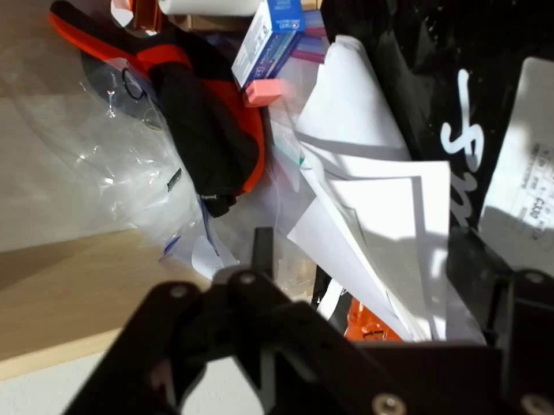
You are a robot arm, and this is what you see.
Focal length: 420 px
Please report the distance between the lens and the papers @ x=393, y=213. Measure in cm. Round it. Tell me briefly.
Depth: 18 centimeters.
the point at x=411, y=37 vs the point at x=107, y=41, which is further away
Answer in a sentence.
I think the point at x=107, y=41.
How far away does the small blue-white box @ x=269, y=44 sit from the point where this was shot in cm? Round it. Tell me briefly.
35 centimeters from the camera.
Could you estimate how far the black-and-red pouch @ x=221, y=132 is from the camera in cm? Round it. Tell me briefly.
About 39 centimeters from the camera.
